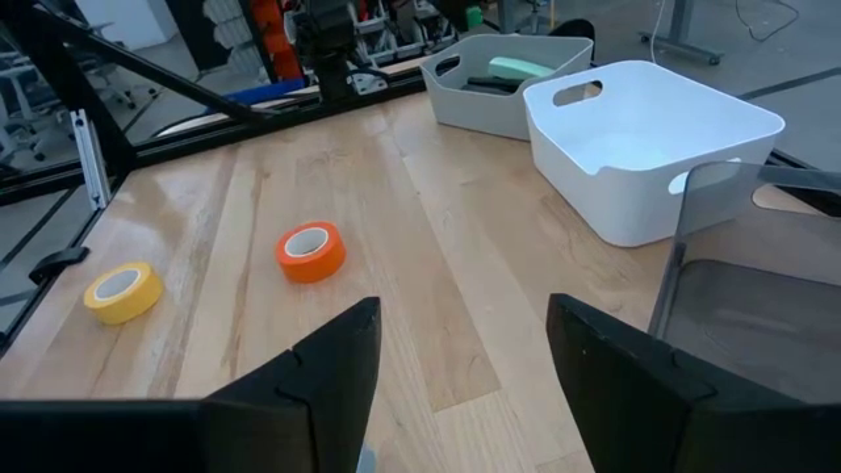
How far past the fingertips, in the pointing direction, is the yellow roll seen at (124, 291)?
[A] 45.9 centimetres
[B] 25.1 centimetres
B
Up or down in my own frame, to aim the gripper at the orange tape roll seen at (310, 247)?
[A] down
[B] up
A
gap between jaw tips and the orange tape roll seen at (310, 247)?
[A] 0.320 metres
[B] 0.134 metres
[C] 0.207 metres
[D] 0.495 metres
A
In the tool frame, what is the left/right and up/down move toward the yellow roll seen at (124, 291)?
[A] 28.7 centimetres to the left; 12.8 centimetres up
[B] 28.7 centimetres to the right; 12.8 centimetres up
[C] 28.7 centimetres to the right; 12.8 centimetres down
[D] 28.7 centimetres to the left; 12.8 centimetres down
D
